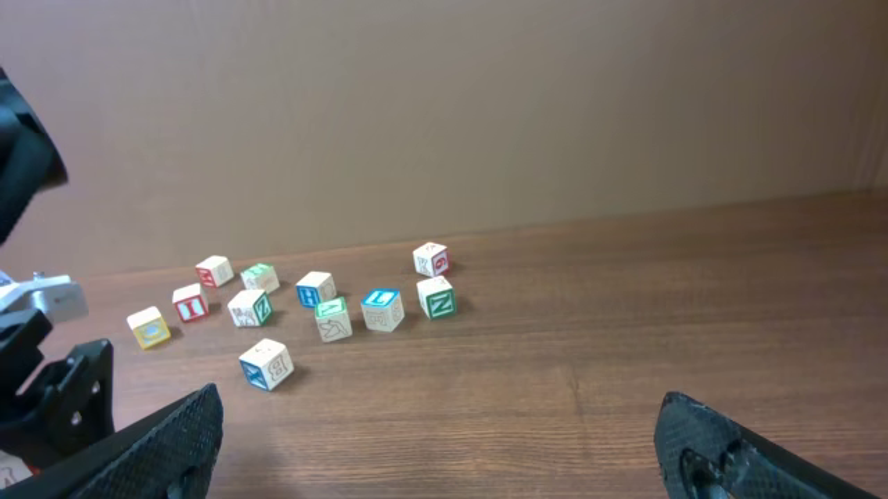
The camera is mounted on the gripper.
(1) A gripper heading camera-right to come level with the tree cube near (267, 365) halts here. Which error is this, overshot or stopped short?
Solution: overshot
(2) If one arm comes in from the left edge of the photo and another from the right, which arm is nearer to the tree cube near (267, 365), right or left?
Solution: left
